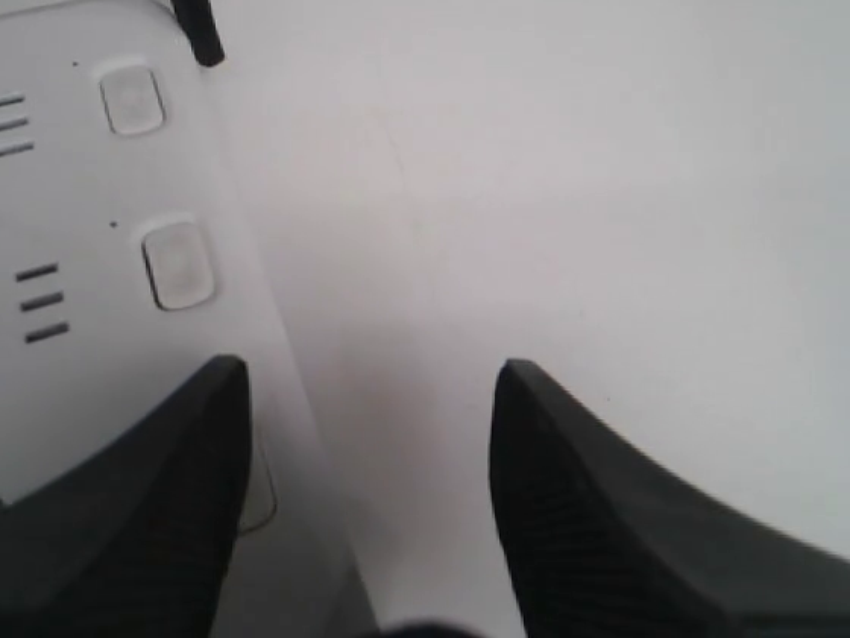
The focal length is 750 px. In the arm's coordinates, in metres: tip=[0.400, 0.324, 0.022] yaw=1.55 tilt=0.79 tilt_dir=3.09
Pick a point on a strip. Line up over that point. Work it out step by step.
Strip: at (17, 213)
Going straight down, the gripper lands at: (359, 482)
Error right in the image ≈ -0.069 m
Error up in the image ≈ 0.046 m
Image right, in the arm's axes = (cos(yaw), sin(yaw)) = (cos(1.55), sin(1.55)) = (0.021, 1.000)
Image up, in the arm's axes = (-sin(yaw), cos(yaw)) = (-1.000, 0.021)
Move = error right × image right + error up × image up = -0.069 × (0.021, 1.000) + 0.046 × (-1.000, 0.021) = (-0.047, -0.068) m
Target = tip + move = (0.400, 0.324) + (-0.047, -0.068) = (0.353, 0.256) m
Distance to move = √((-0.047)² + (-0.068)²) = 0.083 m
Lined up before the move (within 0.02 m)? 0.083 ≥ 0.02, so no
